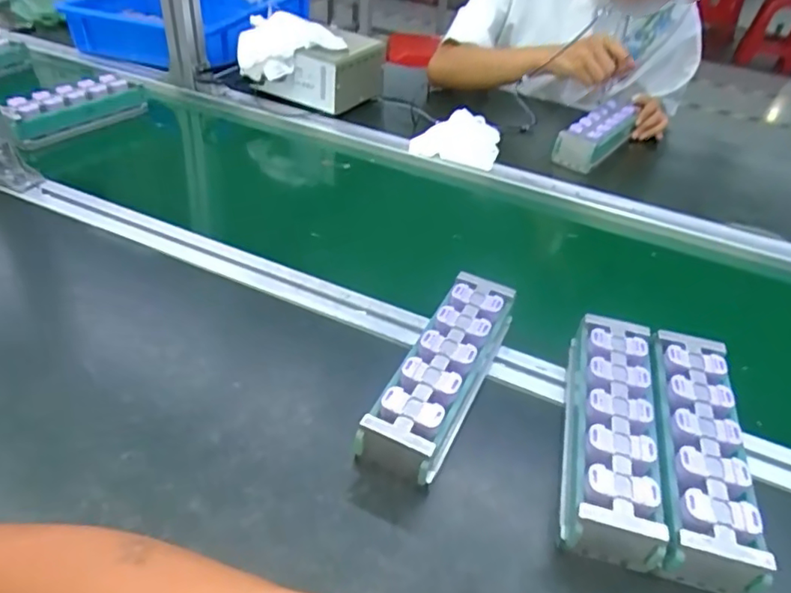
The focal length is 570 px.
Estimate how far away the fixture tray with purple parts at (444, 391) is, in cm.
45.3
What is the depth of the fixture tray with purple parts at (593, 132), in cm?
83.9
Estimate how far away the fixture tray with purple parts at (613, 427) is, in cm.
42.2
